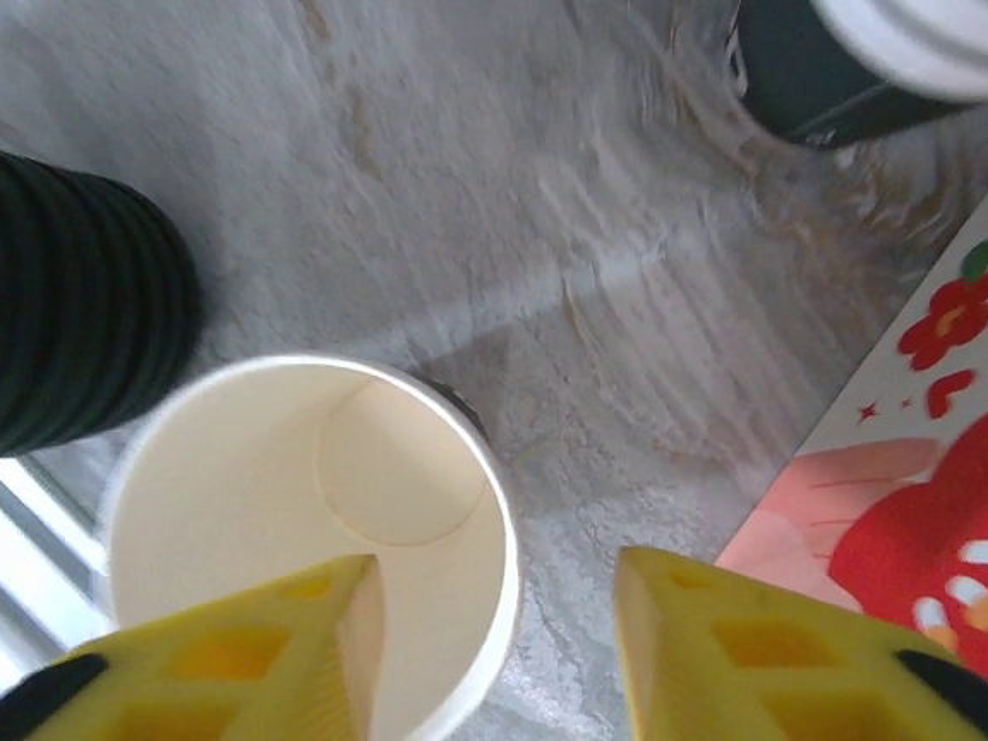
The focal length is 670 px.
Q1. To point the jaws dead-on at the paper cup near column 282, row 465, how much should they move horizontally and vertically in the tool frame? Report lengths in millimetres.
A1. 69 to the left, 60 down

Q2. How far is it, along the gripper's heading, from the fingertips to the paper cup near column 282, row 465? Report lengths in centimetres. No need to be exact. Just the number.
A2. 11

